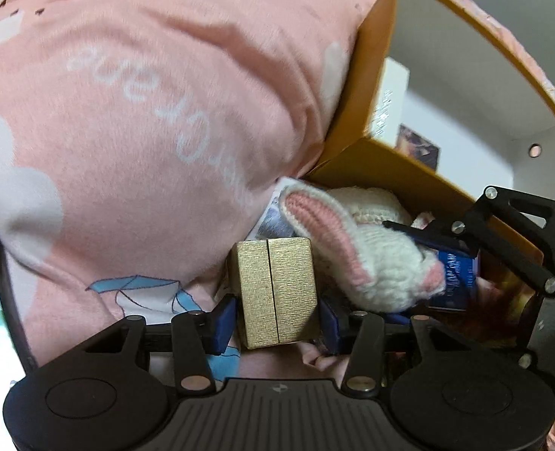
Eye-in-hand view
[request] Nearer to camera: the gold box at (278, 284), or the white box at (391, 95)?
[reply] gold box
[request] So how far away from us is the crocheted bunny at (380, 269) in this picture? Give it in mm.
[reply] 135
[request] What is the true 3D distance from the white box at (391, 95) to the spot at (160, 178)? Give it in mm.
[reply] 240
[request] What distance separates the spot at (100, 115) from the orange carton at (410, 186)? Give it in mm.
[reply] 171
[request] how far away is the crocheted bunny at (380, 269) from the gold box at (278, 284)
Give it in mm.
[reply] 53
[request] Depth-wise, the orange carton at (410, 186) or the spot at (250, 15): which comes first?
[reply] spot at (250, 15)
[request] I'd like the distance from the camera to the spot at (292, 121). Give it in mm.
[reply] 161
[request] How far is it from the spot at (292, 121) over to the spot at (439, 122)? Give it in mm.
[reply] 226
